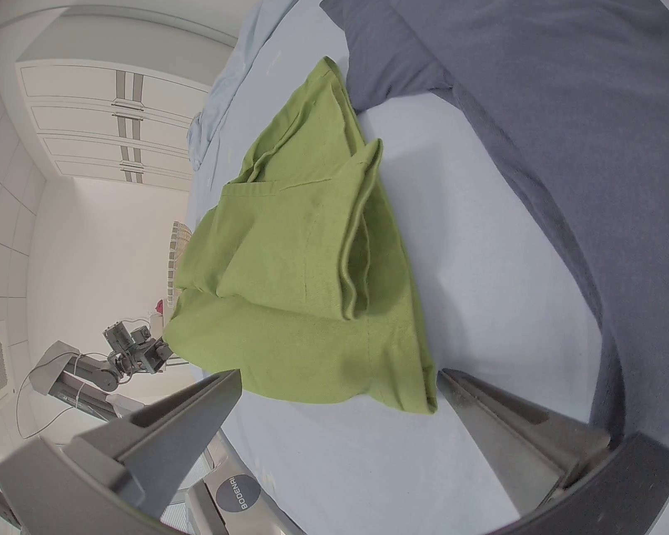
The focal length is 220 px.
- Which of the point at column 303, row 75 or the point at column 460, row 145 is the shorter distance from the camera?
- the point at column 460, row 145
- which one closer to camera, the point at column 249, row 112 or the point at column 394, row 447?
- the point at column 394, row 447
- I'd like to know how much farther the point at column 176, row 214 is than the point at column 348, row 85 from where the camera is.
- 1.987 meters
